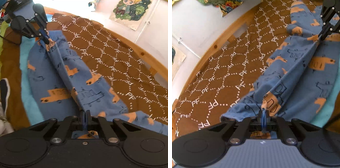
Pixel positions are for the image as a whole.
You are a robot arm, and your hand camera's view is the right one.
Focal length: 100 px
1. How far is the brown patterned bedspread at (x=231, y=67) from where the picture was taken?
The z-distance from the camera to the brown patterned bedspread at (x=231, y=67) is 40.3 cm.
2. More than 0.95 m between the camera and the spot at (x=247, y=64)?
no
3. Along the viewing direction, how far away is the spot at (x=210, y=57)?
The depth of the spot at (x=210, y=57) is 47.9 cm.
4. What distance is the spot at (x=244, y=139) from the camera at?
In camera coordinates, the spot at (x=244, y=139) has a depth of 5.9 cm.
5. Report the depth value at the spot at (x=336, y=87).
The spot at (x=336, y=87) has a depth from the camera of 14.8 cm.
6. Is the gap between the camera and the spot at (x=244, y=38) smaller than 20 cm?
no
